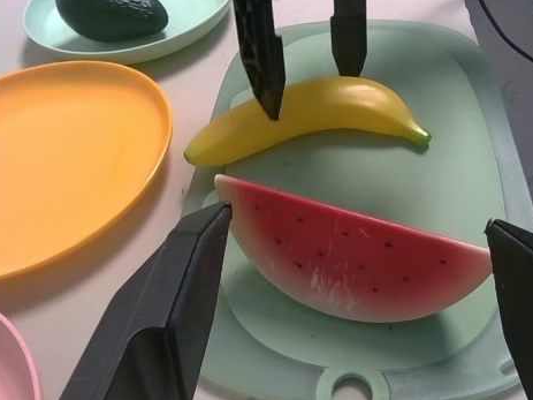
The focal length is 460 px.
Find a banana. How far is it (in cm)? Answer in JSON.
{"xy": [324, 103], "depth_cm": 28.1}
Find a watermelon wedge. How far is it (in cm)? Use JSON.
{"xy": [357, 266], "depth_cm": 19.3}
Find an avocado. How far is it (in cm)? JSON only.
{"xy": [101, 5], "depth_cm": 36.1}
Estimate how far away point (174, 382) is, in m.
0.086
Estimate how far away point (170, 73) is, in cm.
36.1
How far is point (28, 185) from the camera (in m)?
0.290
